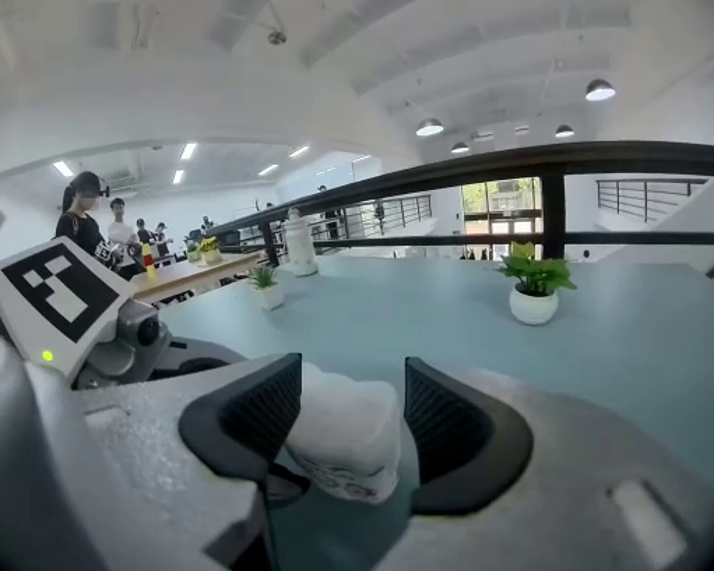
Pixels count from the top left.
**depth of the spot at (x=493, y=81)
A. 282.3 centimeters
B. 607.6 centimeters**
A

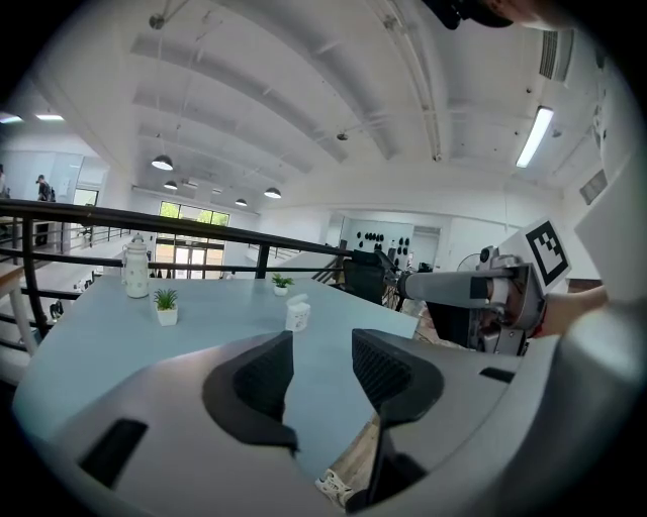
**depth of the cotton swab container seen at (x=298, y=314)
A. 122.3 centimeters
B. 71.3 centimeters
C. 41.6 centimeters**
C

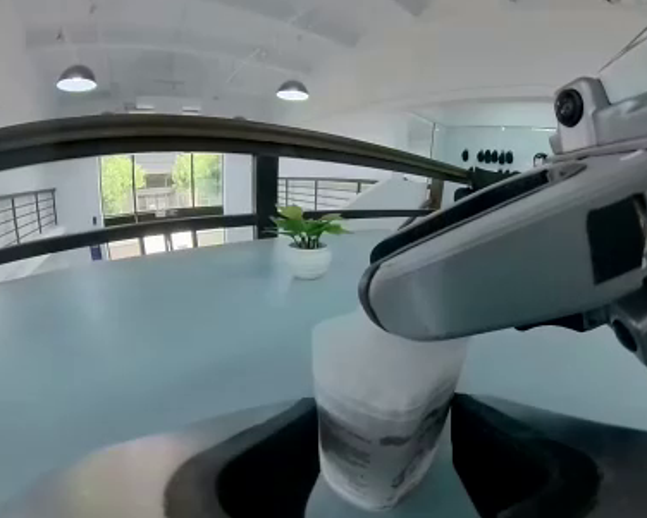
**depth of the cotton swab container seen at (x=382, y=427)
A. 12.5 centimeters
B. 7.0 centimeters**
B

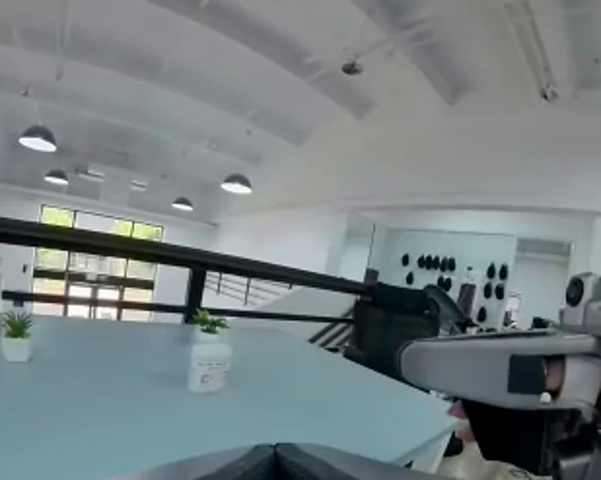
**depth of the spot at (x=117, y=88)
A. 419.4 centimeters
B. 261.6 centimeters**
A

